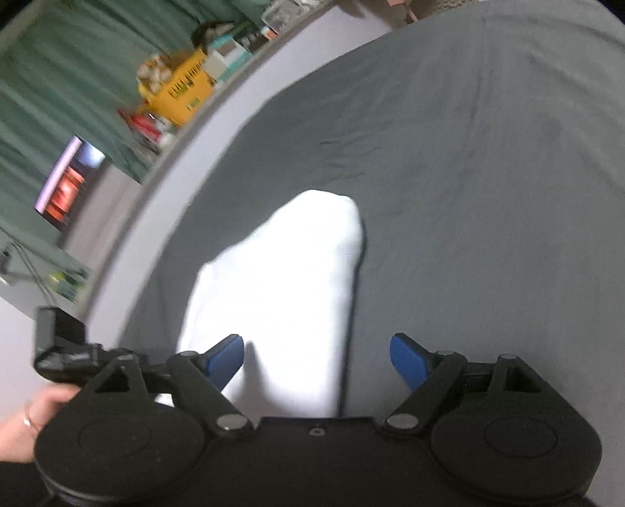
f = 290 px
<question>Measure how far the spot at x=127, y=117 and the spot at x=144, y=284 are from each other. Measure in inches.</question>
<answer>35.3 inches.</answer>
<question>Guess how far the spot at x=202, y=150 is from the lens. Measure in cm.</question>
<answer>78.4 centimetres.</answer>
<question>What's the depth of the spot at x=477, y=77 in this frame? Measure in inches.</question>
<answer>8.8 inches.</answer>
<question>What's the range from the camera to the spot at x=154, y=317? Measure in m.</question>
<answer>0.499 metres.</answer>
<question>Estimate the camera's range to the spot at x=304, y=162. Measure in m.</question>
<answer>0.374 metres.</answer>
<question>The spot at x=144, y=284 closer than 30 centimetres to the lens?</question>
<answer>No.</answer>
